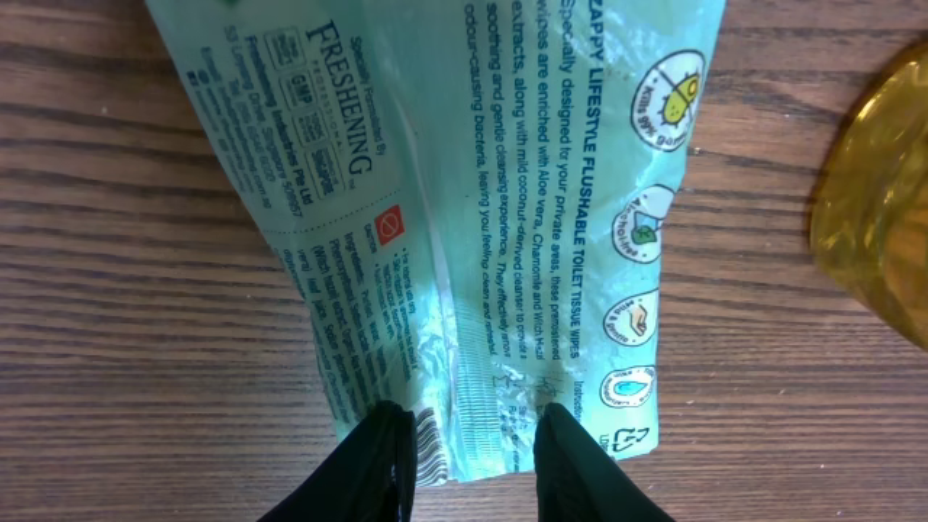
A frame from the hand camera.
<question>The gripper must shift which way to line up with the bottle, left or right? Use a full sentence.</question>
<answer>The bottle is positioned to the gripper's right.</answer>
<question>Suppose you drive the end effector forward by 1 centimetre. Would you still come up short of the bottle?</question>
<answer>yep</answer>
